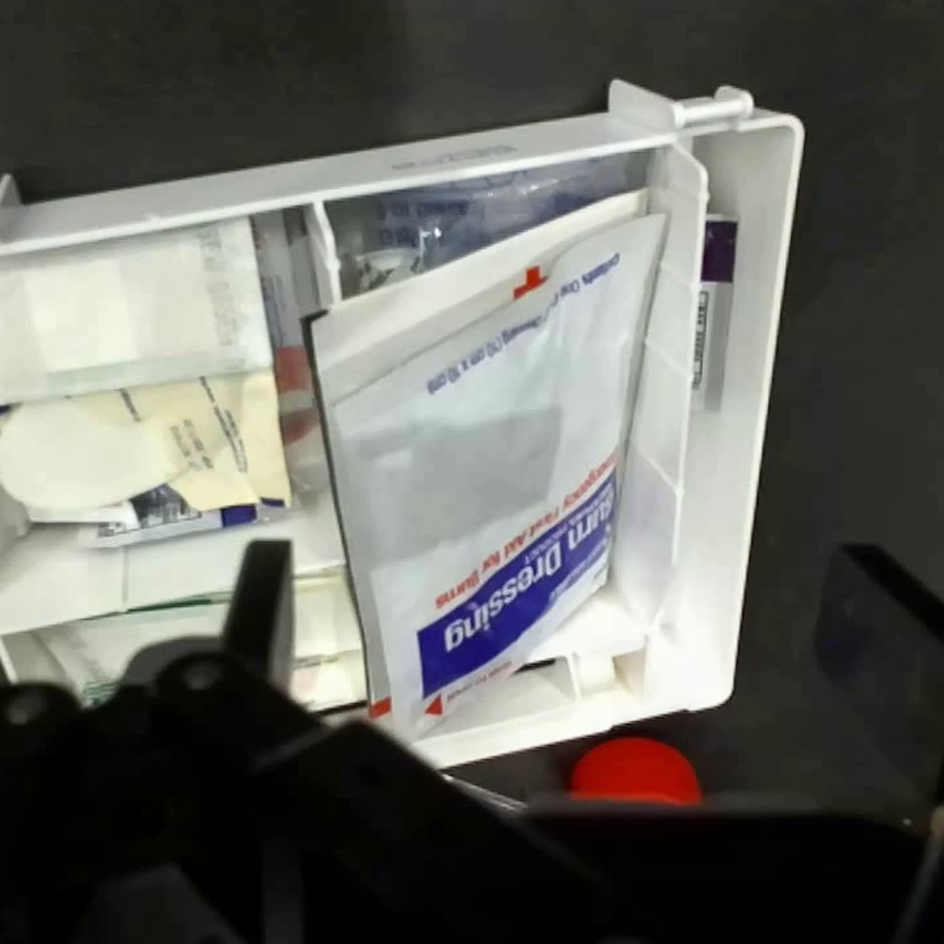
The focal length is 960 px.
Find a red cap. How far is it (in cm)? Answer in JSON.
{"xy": [636, 771], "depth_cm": 39.2}
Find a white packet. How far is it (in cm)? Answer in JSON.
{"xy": [475, 432], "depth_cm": 24.8}
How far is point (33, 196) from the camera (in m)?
0.248
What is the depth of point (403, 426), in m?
0.239
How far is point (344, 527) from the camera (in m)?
0.247
